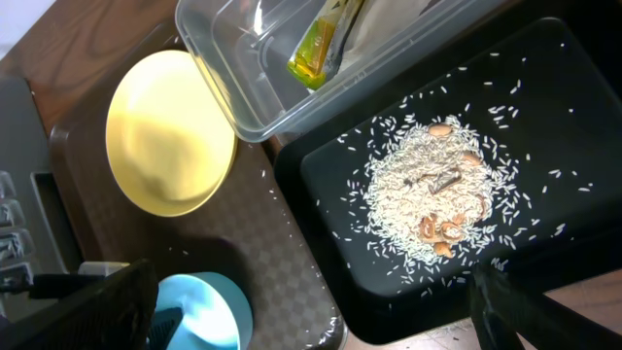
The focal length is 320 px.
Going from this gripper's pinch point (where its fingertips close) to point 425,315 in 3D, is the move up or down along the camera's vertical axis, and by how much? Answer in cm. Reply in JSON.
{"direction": "down", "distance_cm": 8.4}

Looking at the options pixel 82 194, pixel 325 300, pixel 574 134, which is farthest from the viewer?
pixel 82 194

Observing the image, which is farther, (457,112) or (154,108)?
(154,108)

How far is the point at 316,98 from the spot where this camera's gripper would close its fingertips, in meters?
0.145

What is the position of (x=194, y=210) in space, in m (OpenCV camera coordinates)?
(-0.131, 0.043, 0.364)

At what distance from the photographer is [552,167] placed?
0.241 m

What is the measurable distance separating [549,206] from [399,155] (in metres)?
0.120

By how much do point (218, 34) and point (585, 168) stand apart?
1.008ft

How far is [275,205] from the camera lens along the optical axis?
0.327 metres

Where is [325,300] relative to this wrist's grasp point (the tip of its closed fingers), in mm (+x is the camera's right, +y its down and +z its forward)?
(17, 90, 215)

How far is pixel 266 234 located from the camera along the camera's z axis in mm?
331

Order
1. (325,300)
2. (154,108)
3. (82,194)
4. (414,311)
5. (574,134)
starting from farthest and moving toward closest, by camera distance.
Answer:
(82,194) → (154,108) → (325,300) → (414,311) → (574,134)

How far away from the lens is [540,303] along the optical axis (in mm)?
68

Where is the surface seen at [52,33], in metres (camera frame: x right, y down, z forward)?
(-0.363, -0.199, 0.444)

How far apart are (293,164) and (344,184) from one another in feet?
0.175

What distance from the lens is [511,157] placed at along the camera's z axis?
25.0 centimetres

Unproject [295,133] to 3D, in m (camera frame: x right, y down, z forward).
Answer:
(-0.012, -0.040, 0.314)

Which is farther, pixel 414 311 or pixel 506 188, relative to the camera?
pixel 414 311

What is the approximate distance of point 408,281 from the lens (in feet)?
0.927

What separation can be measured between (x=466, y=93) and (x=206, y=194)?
0.907 feet

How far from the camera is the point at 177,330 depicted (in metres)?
0.344

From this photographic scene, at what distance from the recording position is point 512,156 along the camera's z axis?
250 mm

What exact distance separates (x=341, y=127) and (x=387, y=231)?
0.104 meters

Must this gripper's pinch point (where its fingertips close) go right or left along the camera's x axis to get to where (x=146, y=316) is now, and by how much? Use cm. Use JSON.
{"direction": "left", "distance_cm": 4.7}

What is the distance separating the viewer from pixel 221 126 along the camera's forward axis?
0.346 meters

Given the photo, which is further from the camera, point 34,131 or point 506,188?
point 34,131

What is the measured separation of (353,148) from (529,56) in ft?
0.512
